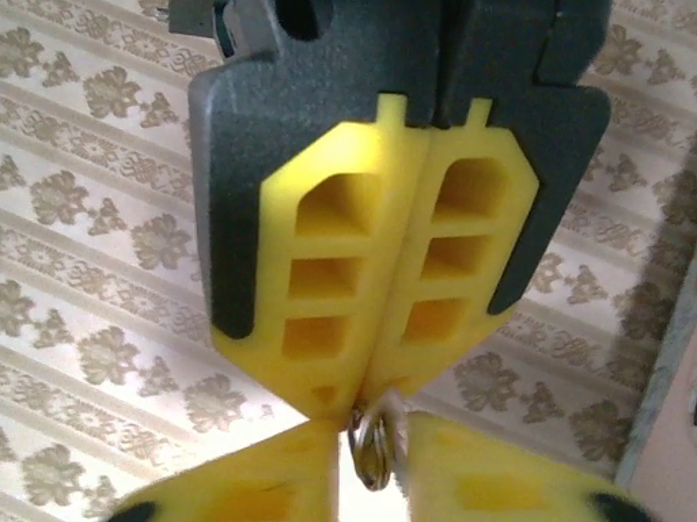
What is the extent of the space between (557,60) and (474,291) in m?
0.038

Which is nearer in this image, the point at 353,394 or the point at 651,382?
the point at 353,394

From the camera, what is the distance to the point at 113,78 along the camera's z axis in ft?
2.114

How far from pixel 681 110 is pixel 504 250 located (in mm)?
668

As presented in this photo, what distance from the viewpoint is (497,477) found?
71 mm

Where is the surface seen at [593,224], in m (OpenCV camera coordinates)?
(0.283, -0.042, 0.601)

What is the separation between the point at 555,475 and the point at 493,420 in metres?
0.551

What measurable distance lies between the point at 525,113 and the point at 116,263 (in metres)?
0.625

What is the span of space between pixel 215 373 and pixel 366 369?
1.783ft

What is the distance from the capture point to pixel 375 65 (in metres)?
0.062

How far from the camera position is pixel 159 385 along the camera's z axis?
604 mm

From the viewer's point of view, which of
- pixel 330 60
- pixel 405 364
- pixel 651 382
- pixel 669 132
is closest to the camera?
pixel 330 60

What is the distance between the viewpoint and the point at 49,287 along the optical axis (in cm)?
62.2

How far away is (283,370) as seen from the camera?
8.5cm

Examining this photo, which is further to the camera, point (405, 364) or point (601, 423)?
point (601, 423)

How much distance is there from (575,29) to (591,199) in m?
0.600

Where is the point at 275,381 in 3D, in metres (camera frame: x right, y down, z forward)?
(-0.012, 0.020, 0.087)

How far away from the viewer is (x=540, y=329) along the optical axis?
1.939 feet

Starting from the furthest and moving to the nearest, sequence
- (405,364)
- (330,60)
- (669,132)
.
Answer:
(669,132), (405,364), (330,60)

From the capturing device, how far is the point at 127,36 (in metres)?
0.649

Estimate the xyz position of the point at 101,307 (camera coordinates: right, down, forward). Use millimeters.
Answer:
(-284, 54, 616)

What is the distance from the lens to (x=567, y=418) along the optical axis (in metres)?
0.579

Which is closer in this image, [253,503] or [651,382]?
[253,503]
